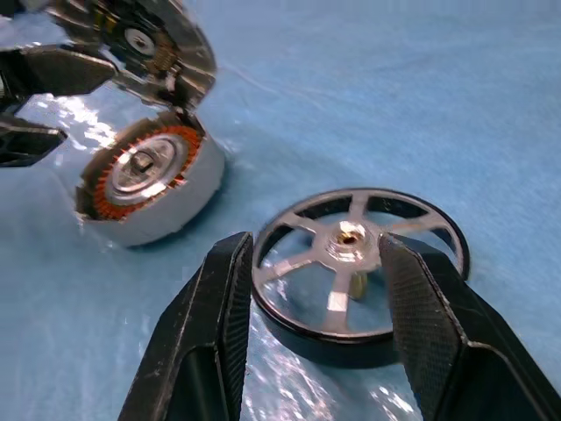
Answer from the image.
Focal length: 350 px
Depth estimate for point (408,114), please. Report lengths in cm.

20.8 cm

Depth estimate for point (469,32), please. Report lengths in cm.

23.6 cm

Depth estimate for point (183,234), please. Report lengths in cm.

20.8 cm

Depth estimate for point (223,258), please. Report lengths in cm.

8.3 cm

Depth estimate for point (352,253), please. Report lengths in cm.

13.3 cm

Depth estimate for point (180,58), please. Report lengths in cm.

18.0 cm

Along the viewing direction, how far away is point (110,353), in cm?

17.2 cm

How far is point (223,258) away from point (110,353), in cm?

13.0 cm

